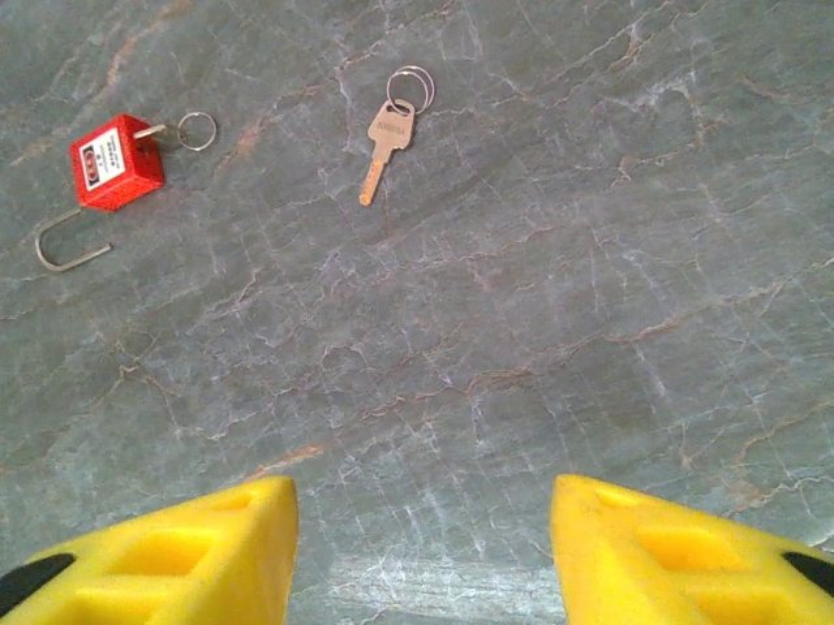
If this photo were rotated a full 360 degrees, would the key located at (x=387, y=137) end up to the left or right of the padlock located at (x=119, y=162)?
right
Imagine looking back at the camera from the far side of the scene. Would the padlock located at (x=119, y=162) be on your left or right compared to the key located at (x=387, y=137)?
right
